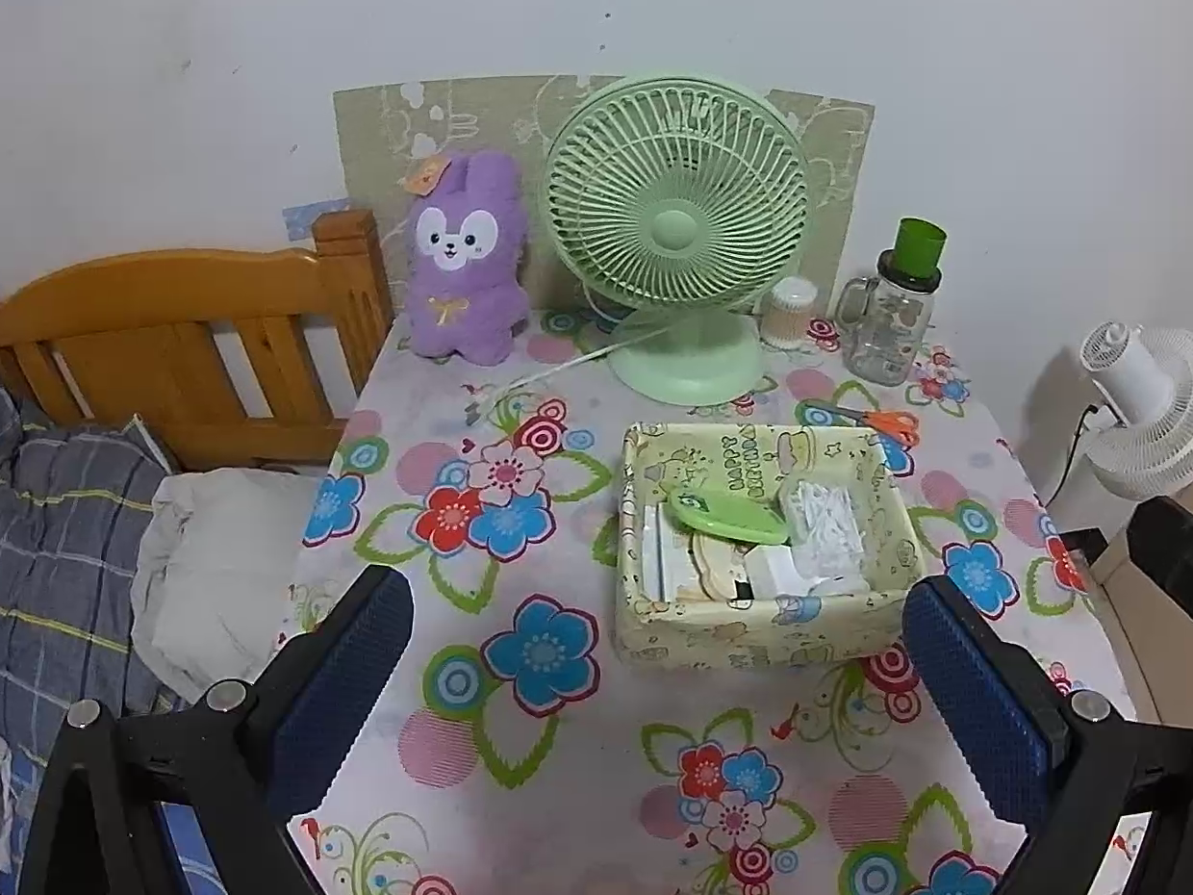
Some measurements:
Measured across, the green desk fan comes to 21 cm.
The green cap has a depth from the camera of 56 cm.
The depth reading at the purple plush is 59 cm.
